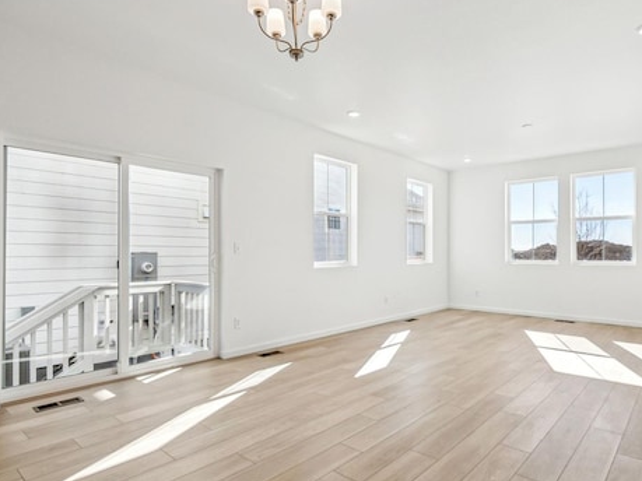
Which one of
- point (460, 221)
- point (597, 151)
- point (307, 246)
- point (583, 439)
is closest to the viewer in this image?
point (583, 439)

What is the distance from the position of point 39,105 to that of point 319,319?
3606mm

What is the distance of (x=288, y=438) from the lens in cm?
252

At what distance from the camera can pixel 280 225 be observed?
16.3 feet

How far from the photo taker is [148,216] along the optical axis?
4.05 m

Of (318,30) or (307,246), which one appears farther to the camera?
(307,246)

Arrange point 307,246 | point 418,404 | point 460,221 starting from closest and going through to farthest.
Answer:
point 418,404
point 307,246
point 460,221

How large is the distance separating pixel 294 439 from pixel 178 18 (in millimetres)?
2901

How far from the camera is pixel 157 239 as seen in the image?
4085 mm

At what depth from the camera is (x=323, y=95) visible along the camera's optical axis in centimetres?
429

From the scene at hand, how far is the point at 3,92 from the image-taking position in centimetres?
321

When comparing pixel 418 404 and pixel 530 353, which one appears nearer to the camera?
pixel 418 404

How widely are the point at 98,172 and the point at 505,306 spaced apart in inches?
256

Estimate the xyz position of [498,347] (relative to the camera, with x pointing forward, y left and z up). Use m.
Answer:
(4.67, -2.08, -1.25)

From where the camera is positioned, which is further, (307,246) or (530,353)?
(307,246)

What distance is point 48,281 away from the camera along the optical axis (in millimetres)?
3513

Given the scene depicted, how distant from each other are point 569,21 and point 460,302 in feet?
19.0

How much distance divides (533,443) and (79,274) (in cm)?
364

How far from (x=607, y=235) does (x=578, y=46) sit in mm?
4191

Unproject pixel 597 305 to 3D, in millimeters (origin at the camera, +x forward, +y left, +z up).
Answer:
(6183, -4352, -1024)

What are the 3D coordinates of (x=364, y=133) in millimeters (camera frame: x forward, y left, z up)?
(5589, -600, 1437)

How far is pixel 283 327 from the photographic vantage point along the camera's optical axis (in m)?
4.98

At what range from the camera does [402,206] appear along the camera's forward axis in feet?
22.2
